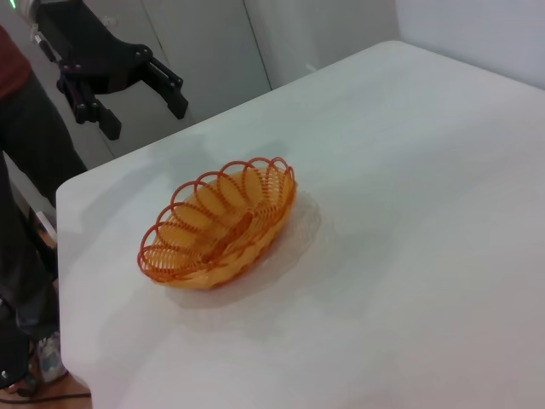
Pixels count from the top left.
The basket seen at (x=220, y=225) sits 0.566 metres from the camera.
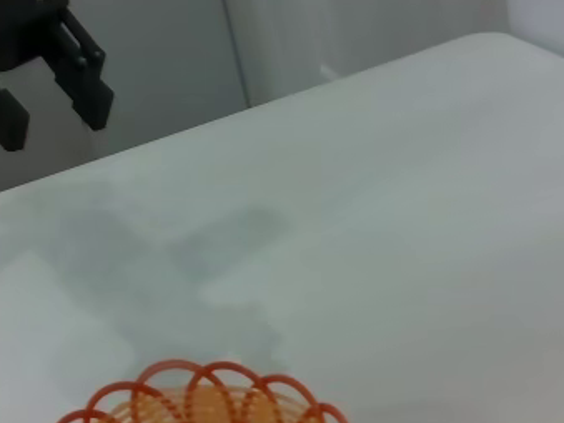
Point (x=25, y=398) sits 0.554 metres from the camera.
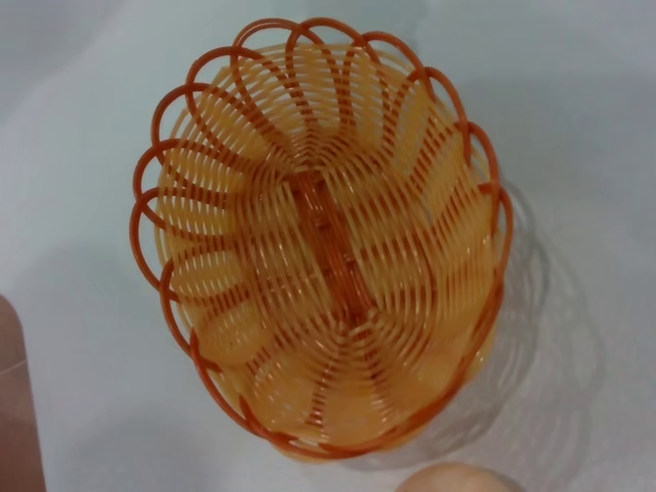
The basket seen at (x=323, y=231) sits 0.268 metres from the camera.
